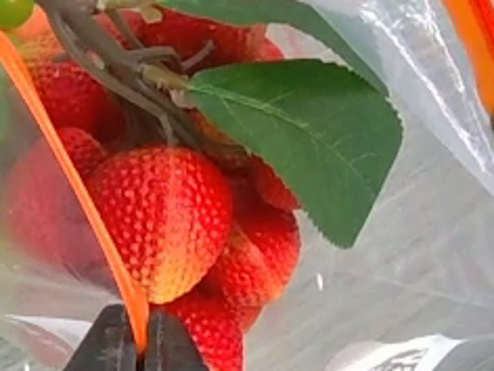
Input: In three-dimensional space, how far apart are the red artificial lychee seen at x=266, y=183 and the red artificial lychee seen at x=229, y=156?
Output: 12 millimeters.
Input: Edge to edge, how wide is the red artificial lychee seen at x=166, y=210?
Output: 31 millimeters.
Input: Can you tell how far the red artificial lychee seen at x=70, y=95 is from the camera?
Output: 205 millimeters.
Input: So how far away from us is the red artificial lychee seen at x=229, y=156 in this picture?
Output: 204 millimeters.
